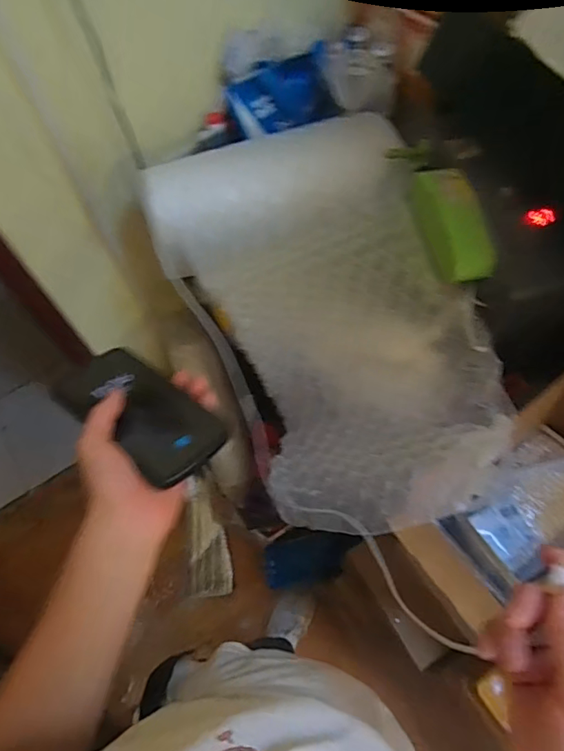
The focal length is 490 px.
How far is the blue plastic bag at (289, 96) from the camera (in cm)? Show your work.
Opposite edges: (227, 109), (326, 81)
True size ≈ 18.0 cm
Size in pixels = sqrt((326 - 227)^2 + (109 - 81)^2) = 103 px
Distance = focal length * true size / size in pixels = 490 * 18.0 / 103 = 85.6 cm
